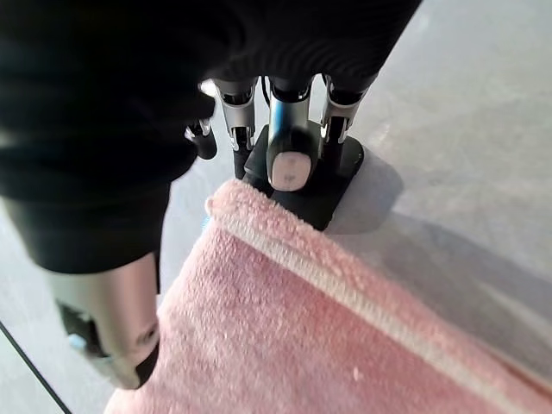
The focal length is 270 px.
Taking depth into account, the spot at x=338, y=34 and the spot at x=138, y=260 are 76 mm apart.
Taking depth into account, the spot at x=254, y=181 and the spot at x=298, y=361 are 90 mm apart.
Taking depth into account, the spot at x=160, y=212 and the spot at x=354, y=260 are 96 mm apart.
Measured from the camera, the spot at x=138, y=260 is 69 mm away.
